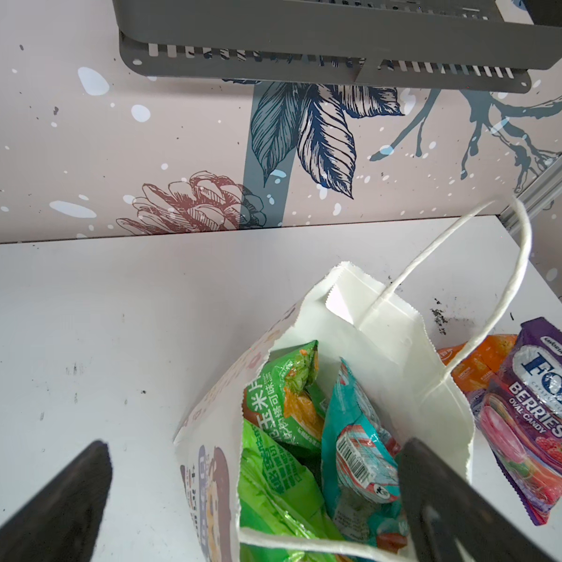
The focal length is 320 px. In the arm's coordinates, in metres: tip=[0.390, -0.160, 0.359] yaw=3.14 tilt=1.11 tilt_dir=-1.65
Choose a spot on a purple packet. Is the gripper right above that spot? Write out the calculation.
Purple packet: at (550, 399)
Where the gripper would land: (220, 491)
Gap right in the picture ≈ 0.314 m
Gap up in the picture ≈ 0.070 m
Picture right, in the arm's axes = (cos(yaw), sin(yaw)) = (cos(3.14), sin(3.14)) = (-1.000, 0.002)
Picture up, in the arm's axes = (-sin(yaw), cos(yaw)) = (-0.002, -1.000)
Move = gap right × picture right + gap up × picture up = 0.314 × (-1.000, 0.002) + 0.070 × (-0.002, -1.000) = (-0.314, -0.069) m
Goal = tip + move = (0.390, -0.160) + (-0.314, -0.069) = (0.076, -0.229) m
Distance to move = √((-0.314)² + (-0.069)²) = 0.321 m
Lined up (within 0.02 m)? 0.321 ≥ 0.02, so no
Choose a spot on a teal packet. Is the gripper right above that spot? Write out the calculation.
Teal packet: at (355, 457)
Where the gripper would land: (220, 491)
Gap right in the picture ≈ 0.109 m
Gap up in the picture ≈ 0.023 m
Picture right, in the arm's axes = (cos(yaw), sin(yaw)) = (cos(3.14), sin(3.14)) = (-1.000, 0.002)
Picture up, in the arm's axes = (-sin(yaw), cos(yaw)) = (-0.002, -1.000)
Move = gap right × picture right + gap up × picture up = 0.109 × (-1.000, 0.002) + 0.023 × (-0.002, -1.000) = (-0.109, -0.023) m
Goal = tip + move = (0.390, -0.160) + (-0.109, -0.023) = (0.281, -0.183) m
Distance to move = √((-0.109)² + (-0.023)²) = 0.111 m
Lined up (within 0.02 m)? 0.111 ≥ 0.02, so no
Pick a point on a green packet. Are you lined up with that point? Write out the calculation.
Green packet: at (284, 389)
Where the gripper would land: (220, 491)
Gap right in the picture ≈ 0.069 m
Gap up in the picture ≈ 0.089 m
Picture right, in the arm's axes = (cos(yaw), sin(yaw)) = (cos(3.14), sin(3.14)) = (-1.000, 0.002)
Picture up, in the arm's axes = (-sin(yaw), cos(yaw)) = (-0.002, -1.000)
Move = gap right × picture right + gap up × picture up = 0.069 × (-1.000, 0.002) + 0.089 × (-0.002, -1.000) = (-0.069, -0.089) m
Goal = tip + move = (0.390, -0.160) + (-0.069, -0.089) = (0.321, -0.249) m
Distance to move = √((-0.069)² + (-0.089)²) = 0.113 m
Lined up (within 0.02 m)? 0.113 ≥ 0.02, so no
